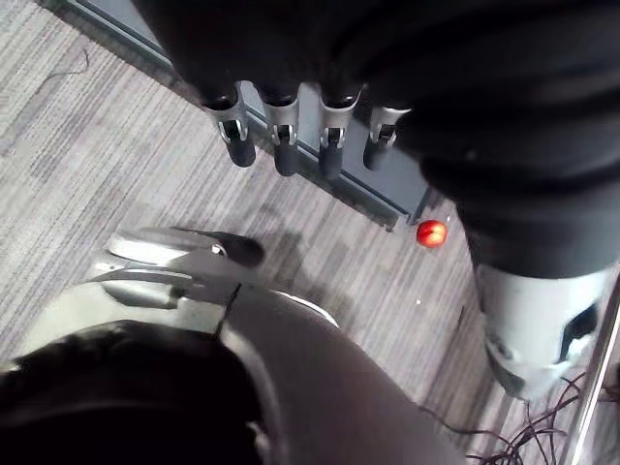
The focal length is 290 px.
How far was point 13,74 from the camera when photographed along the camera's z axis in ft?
1.580

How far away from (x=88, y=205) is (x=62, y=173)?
66 millimetres

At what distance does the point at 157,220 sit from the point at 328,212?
33.2 centimetres

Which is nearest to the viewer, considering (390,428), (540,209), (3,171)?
(540,209)

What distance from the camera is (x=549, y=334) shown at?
3.34 inches

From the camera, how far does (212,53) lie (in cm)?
7.6

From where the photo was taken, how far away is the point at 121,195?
1.728 feet

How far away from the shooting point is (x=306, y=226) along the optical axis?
0.622m

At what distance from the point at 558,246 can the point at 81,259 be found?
2.090ft

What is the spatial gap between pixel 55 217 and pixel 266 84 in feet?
1.930

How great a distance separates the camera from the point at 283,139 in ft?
0.504

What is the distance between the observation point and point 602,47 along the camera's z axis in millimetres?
43

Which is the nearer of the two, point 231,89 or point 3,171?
point 231,89

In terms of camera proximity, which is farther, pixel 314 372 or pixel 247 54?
pixel 314 372

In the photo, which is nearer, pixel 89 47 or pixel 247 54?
pixel 247 54

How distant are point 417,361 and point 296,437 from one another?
67.8 cm

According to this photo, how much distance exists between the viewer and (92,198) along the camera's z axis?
1.683ft

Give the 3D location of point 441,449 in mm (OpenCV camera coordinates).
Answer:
(46, 79, 112)

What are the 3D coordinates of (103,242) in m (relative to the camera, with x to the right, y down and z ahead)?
(-0.377, 0.003, 0.516)

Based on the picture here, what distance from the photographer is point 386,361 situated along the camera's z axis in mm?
662

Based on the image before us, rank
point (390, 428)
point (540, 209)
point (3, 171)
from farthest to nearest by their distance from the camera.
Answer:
1. point (3, 171)
2. point (390, 428)
3. point (540, 209)

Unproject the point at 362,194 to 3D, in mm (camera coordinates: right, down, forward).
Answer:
(80, -85, 536)

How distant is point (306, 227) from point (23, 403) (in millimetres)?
541
